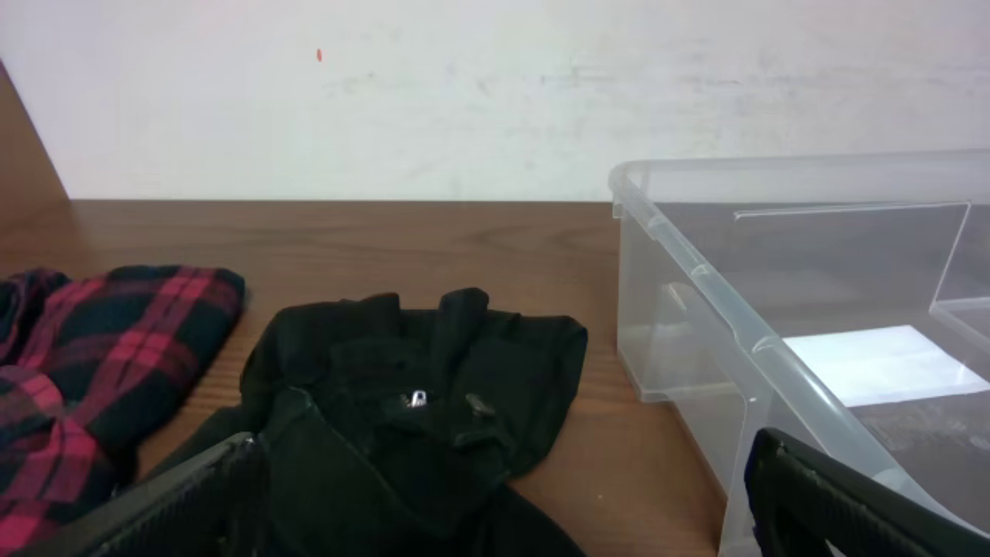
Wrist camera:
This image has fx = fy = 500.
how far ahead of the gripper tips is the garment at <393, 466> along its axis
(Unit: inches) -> 3.2
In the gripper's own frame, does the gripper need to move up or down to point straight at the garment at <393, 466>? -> down
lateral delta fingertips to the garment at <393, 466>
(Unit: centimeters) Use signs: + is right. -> -4.3
